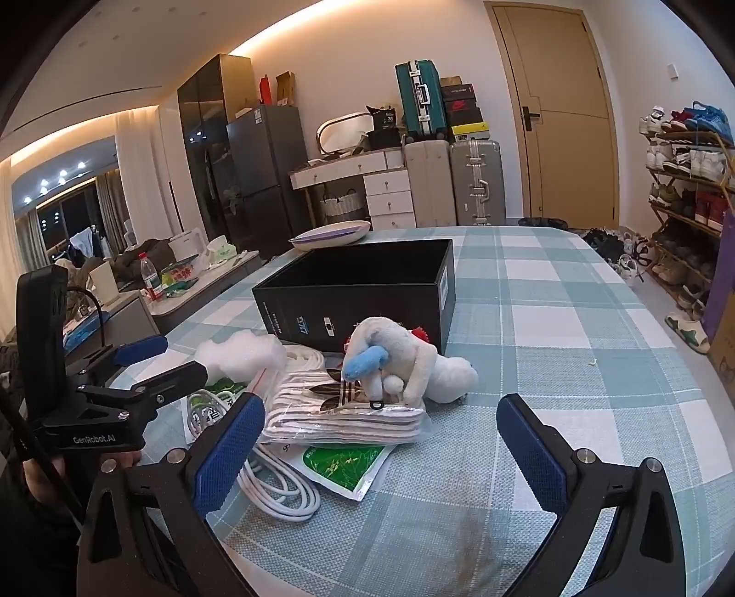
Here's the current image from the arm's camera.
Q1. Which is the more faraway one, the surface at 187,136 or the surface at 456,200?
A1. Farther: the surface at 187,136

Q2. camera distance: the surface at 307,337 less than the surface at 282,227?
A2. yep

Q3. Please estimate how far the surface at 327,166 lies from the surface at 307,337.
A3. Somewhere around 2.08 meters.

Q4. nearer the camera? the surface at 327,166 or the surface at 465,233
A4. The surface at 465,233, it seems.

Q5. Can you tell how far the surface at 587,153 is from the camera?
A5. Around 1.56 meters.

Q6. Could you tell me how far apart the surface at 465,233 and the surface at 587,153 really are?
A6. Best guess: 2.15 meters.

